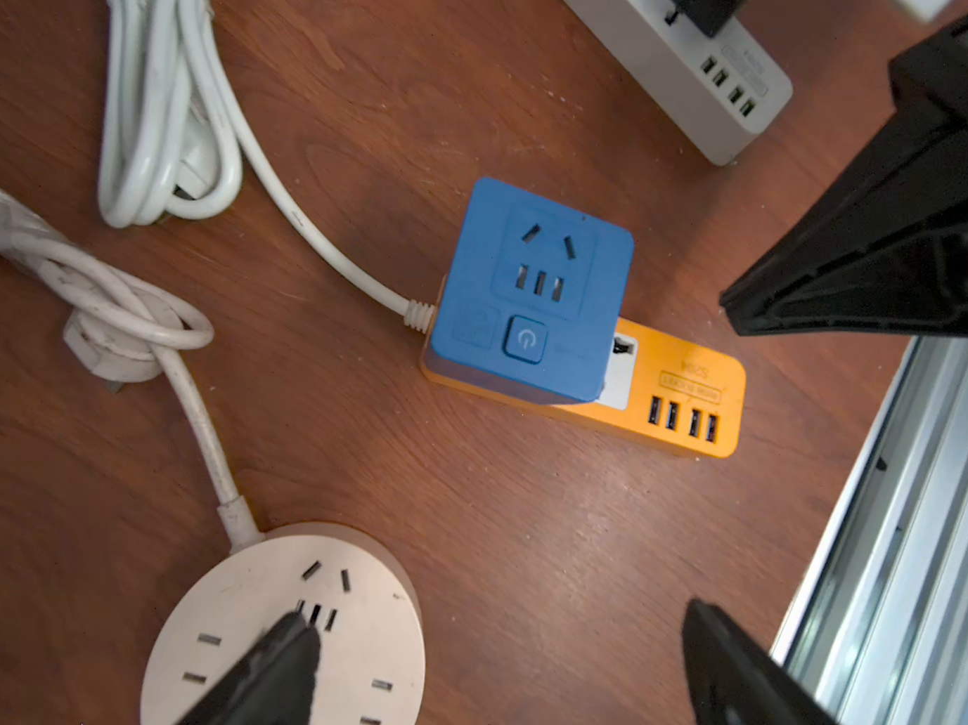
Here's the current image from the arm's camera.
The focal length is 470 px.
**Cropping away the lower part of the picture bit by bit, which of the blue adapter or the white power strip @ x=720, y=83 is the last to remain?**
The white power strip

**Would tapping the white power strip from the right move it closer to the middle of the image?**
Yes

**A speaker who always confuses left and right asks for 'the right one' of the blue adapter and the white power strip in this picture. Which do they actually want, the blue adapter or the white power strip?**
The blue adapter

